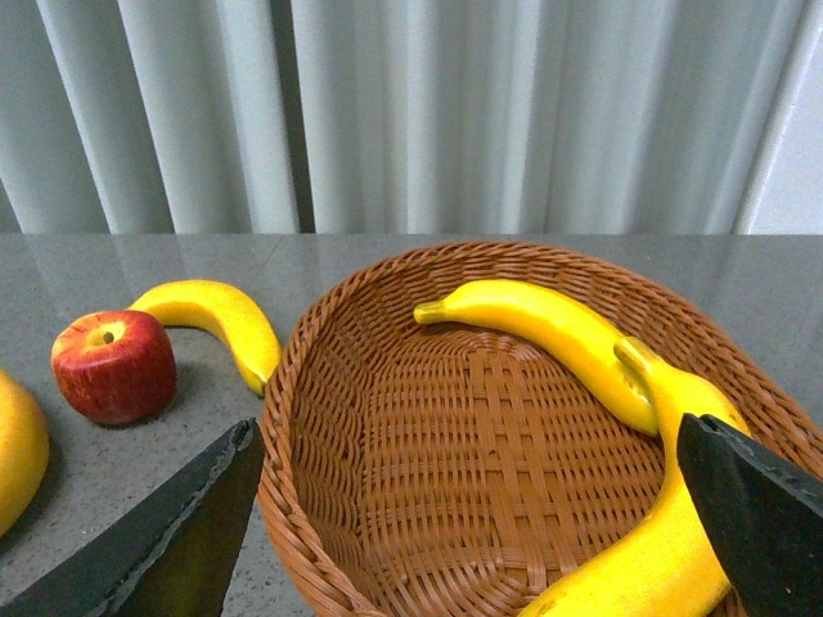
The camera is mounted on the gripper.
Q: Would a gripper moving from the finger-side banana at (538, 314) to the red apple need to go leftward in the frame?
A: yes
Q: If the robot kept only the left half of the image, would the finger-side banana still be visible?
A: no
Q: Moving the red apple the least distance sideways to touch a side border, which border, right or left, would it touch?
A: left
